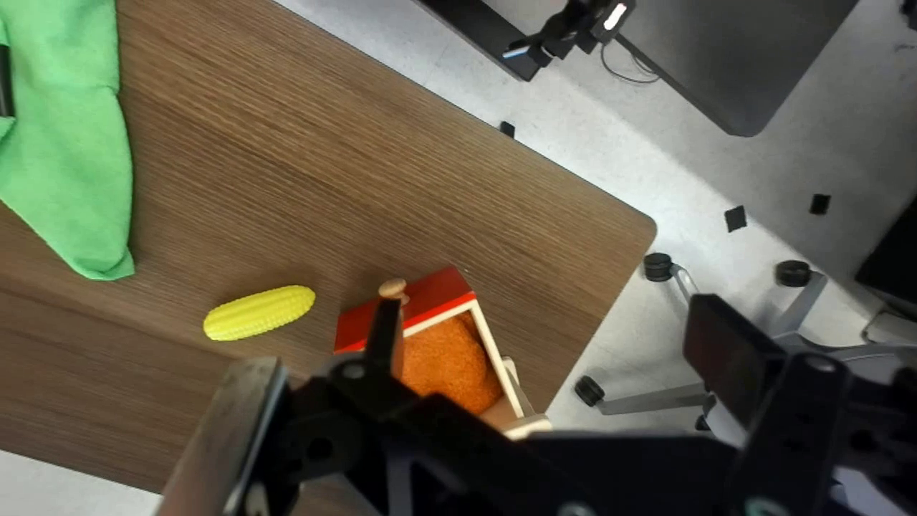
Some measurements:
Edge to edge, how wide is the yellow toy corn near (x=256, y=314)?
1. 3.3 cm
2. 12.4 cm
3. 6.4 cm
Answer:
1
please estimate depth for the yellow toy corn near (x=256, y=314)
1. 43.8 cm
2. 70.8 cm
3. 16.8 cm
4. 27.1 cm
Answer:
1
Actual length of the yellow toy corn near (x=256, y=314), please.
1. 26.7 cm
2. 9.4 cm
3. 15.8 cm
Answer:
2
